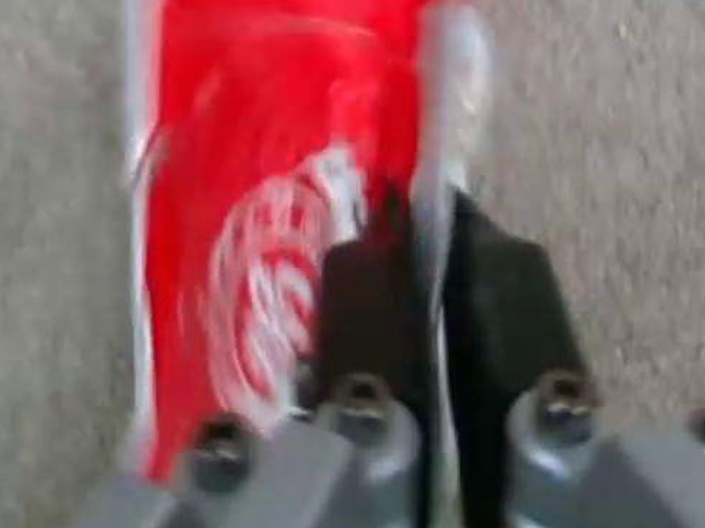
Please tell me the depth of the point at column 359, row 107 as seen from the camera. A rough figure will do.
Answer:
14 centimeters
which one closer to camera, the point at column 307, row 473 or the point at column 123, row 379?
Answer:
the point at column 307, row 473
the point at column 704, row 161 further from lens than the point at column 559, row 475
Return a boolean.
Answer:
true
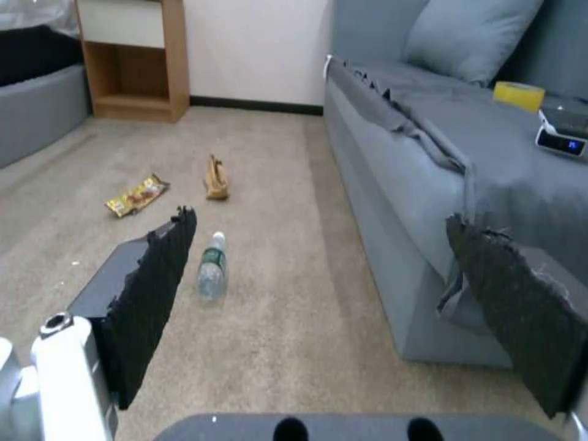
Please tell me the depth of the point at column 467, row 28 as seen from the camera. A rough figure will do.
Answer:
108 centimeters
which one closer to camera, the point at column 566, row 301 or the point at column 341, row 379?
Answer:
the point at column 566, row 301
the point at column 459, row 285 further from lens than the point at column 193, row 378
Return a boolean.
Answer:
false
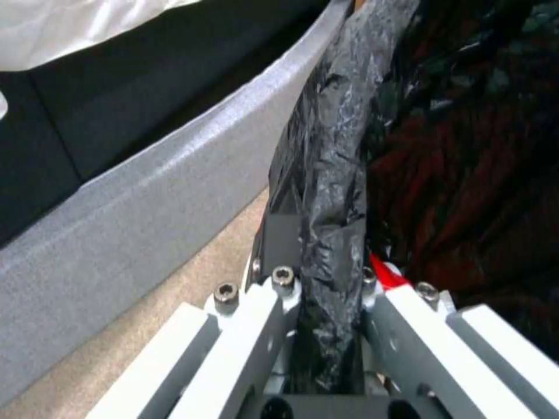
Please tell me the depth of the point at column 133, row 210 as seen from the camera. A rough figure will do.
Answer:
40 centimeters
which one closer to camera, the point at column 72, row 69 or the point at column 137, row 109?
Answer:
the point at column 72, row 69
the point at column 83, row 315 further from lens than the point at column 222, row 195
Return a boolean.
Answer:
false
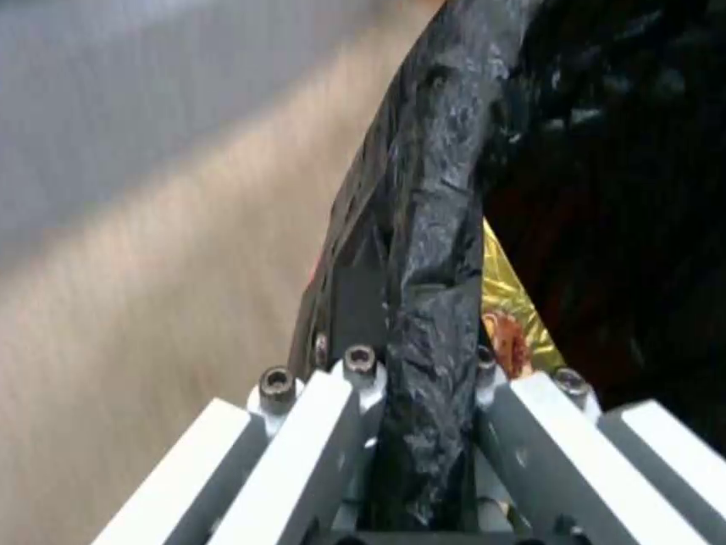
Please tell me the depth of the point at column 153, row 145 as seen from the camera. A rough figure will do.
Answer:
48 centimeters
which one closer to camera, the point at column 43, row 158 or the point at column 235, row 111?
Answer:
the point at column 43, row 158
